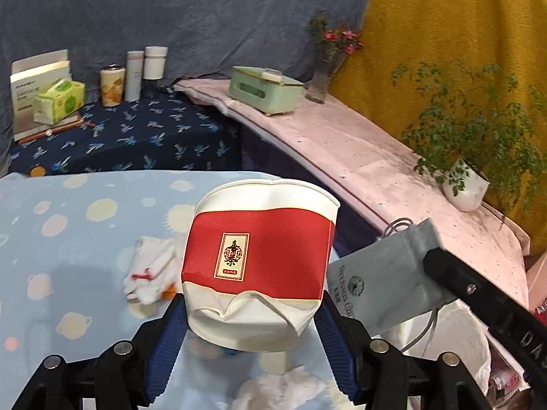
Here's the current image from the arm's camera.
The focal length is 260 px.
Question: What is the larger object in real life, the red-and-white paper cup or the green box at [254, 86]?
Answer: The green box.

Question: From the camera's viewpoint, does the red-and-white paper cup sit closer or farther than the flower vase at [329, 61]?
Answer: Closer.

Question: The red-and-white paper cup is the goal: which vertical direction on screen gets the flower vase there?
Answer: Down.

